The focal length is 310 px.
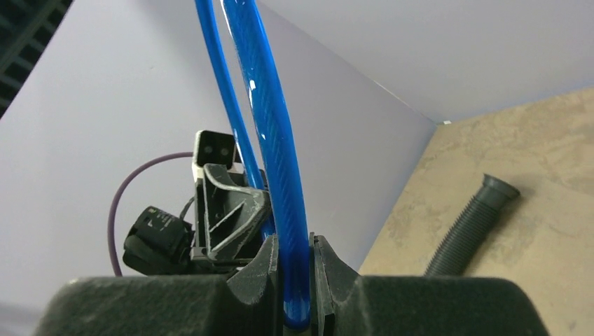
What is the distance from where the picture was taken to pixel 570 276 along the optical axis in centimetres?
33.2

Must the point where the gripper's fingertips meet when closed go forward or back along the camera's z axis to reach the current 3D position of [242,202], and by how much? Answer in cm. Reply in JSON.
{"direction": "forward", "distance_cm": 9.9}

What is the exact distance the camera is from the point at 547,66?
1.517ft

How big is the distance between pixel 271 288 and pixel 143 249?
29.5 centimetres

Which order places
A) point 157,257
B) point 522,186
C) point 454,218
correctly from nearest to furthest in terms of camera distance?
point 157,257 → point 522,186 → point 454,218

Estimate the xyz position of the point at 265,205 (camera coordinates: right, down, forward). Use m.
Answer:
(-0.026, 0.024, 0.219)

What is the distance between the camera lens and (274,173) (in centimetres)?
10.5

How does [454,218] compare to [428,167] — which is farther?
[428,167]

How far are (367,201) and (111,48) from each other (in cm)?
73.0

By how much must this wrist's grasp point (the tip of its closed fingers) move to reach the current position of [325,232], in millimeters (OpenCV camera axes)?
(62, 121, 643)

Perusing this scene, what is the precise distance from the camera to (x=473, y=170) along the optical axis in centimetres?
57.7

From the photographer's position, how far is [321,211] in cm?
78.8

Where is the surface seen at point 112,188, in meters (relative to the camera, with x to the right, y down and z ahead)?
(-0.450, 0.040, 0.714)

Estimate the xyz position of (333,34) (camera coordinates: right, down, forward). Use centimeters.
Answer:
(7.5, -32.6, 72.2)

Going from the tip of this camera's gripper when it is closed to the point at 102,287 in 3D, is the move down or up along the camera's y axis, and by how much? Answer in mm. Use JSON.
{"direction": "up", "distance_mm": 23}

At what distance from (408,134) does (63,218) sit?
87.9 cm

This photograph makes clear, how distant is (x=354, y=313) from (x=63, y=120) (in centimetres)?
87.5

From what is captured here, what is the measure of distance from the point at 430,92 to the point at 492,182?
332mm

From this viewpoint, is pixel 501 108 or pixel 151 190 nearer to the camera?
pixel 501 108

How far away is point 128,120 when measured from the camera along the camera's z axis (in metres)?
0.718

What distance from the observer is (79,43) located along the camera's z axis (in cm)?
70.0

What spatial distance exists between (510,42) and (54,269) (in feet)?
3.351

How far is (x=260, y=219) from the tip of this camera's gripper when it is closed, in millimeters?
86

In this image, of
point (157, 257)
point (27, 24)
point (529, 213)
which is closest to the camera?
point (157, 257)

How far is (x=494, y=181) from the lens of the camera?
0.445 metres

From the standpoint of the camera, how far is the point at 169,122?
73.2cm

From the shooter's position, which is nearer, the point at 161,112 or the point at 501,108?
the point at 501,108
